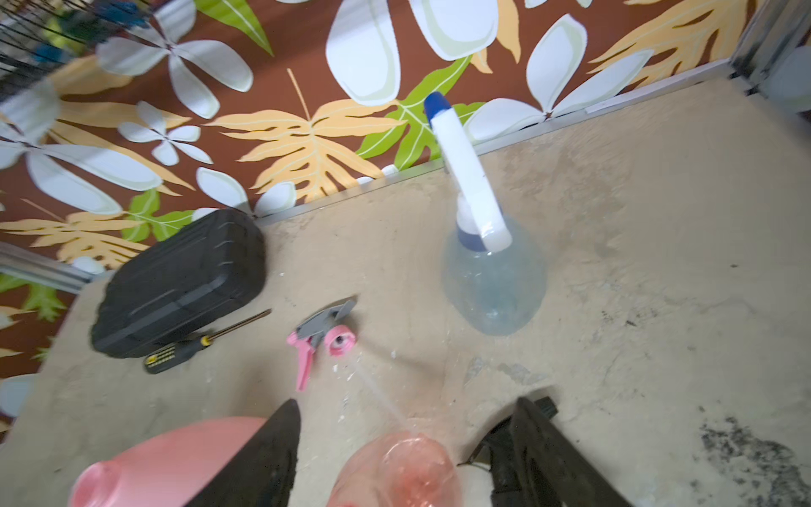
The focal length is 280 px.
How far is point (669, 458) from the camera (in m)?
0.205
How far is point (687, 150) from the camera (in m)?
0.297
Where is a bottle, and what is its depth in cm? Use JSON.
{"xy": [496, 241], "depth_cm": 15.0}
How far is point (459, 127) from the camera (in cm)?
15.6
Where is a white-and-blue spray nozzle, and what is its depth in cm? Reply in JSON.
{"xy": [480, 215], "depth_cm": 15.0}
